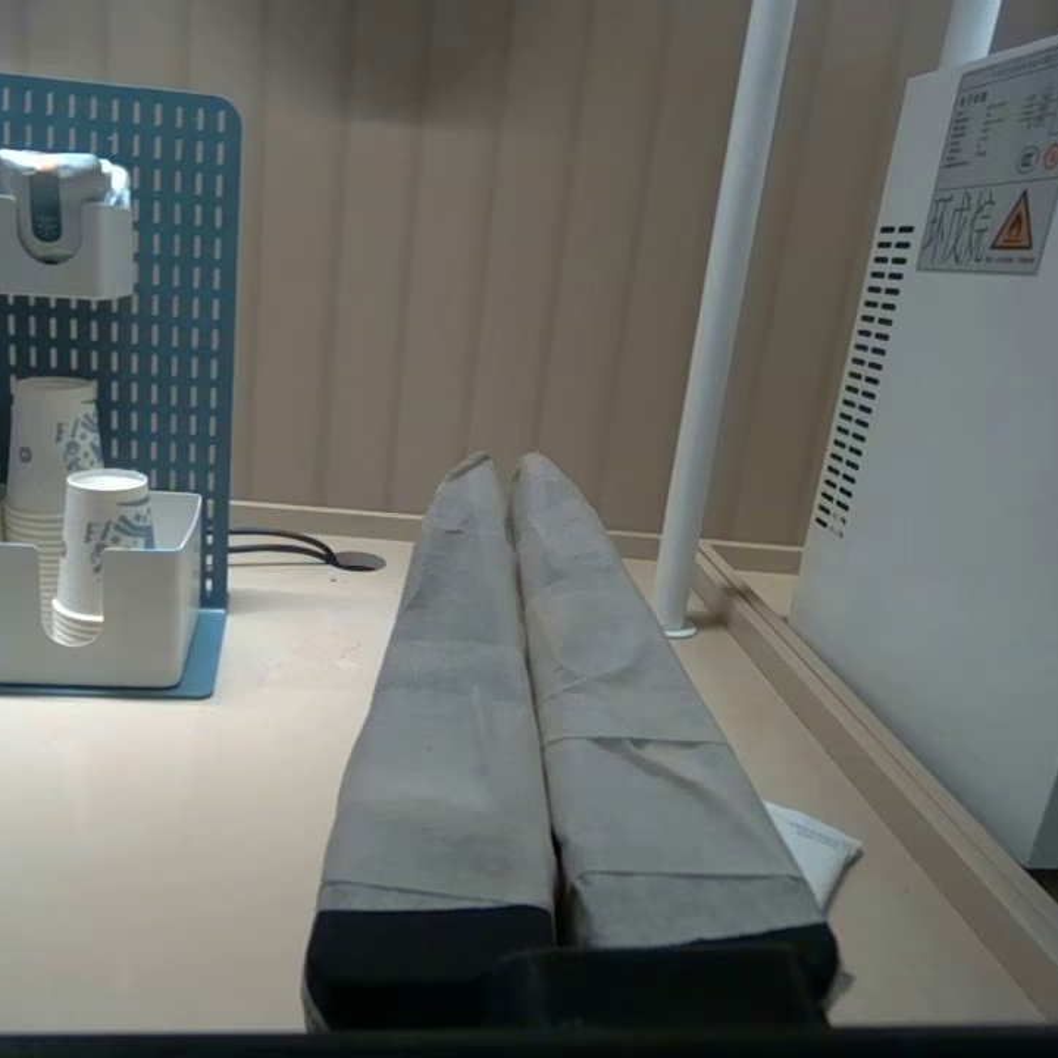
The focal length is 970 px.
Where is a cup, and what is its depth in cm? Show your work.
Pixel: (105, 512)
Edges: (64, 540), (150, 548)
Span in the image = √((150 − 64)² + (548 − 540)²) = 86 px
True span ≈ 5.4 cm
Depth = focal length × true span / span in the image = 970 × 5.4 / 86 = 60.9 cm
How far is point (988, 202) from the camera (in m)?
0.59
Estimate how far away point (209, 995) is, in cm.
40.5
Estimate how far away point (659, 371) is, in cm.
99.7
